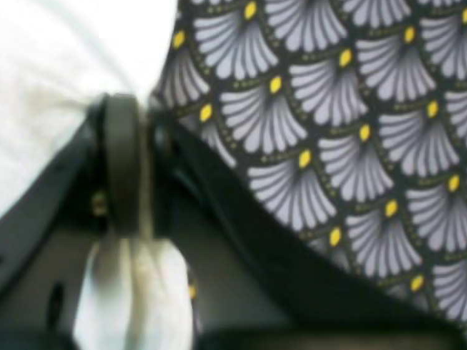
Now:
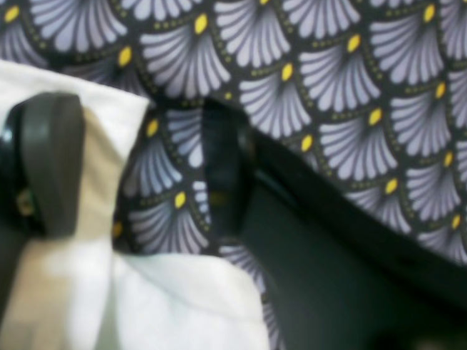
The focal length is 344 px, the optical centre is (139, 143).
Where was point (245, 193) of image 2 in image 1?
on the gripper
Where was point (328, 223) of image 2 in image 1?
on the gripper
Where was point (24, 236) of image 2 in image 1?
on the gripper
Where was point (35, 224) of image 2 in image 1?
on the gripper
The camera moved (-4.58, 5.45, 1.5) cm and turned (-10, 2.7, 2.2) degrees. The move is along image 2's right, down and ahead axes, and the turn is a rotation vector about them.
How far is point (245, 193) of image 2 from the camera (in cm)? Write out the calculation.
Same point in image 1: it moves with the camera, so can't triangulate
Depth by eye ≈ 8.4 cm
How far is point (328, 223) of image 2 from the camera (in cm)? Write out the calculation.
Same point in image 1: it moves with the camera, so can't triangulate
Depth by eye ≈ 6.2 cm
